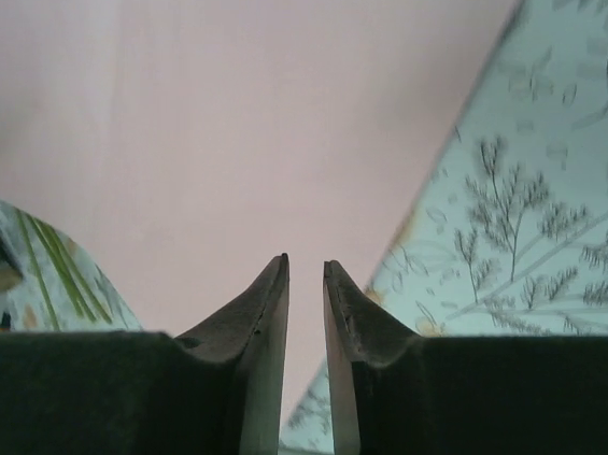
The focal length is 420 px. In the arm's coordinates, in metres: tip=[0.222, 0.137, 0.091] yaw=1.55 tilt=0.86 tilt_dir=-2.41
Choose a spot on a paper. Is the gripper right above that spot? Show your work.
Paper: at (201, 116)
Going straight down, the gripper lands at: (405, 219)
Offset right in the picture ≈ -0.146 m
Offset up in the picture ≈ 0.044 m
Picture right, in the arm's axes = (cos(yaw), sin(yaw)) = (cos(1.55), sin(1.55)) = (0.021, 1.000)
Picture up, in the arm's axes = (-sin(yaw), cos(yaw)) = (-1.000, 0.021)
Move = offset right × picture right + offset up × picture up = -0.146 × (0.021, 1.000) + 0.044 × (-1.000, 0.021) = (-0.047, -0.145) m
Target = tip + move = (0.222, 0.137) + (-0.047, -0.145) = (0.175, -0.008) m
Length of the move = √((-0.047)² + (-0.145)²) = 0.152 m
Lined up (within 0.02 m)? 0.152 ≥ 0.02, so no
